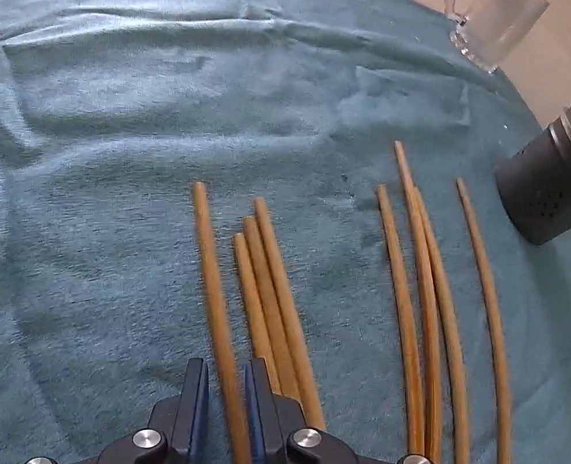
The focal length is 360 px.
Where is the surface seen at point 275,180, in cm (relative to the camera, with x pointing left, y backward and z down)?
(0.4, -17.0, -2.5)

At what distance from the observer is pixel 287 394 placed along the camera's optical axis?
125 millimetres

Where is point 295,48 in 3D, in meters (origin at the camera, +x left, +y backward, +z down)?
(-0.012, -0.235, -0.134)

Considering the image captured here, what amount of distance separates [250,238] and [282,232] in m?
0.02

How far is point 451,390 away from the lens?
153mm

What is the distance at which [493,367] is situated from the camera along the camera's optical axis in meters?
0.17

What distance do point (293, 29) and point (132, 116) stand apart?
156mm

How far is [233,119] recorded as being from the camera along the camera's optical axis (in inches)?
7.12

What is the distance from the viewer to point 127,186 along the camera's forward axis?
0.14m

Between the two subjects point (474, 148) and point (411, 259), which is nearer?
point (411, 259)

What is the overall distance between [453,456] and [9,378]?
20.3cm

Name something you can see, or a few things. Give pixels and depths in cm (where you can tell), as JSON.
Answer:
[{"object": "blue cloth", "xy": [57, 240], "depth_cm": 12.1}, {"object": "dark holder", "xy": [559, 182]}]

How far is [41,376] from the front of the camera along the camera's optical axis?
96 millimetres

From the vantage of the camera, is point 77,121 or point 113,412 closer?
point 113,412

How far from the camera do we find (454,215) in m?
0.21

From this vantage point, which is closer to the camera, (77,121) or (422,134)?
(77,121)

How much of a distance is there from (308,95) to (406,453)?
0.20m

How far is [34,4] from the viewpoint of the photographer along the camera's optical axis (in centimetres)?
18.5
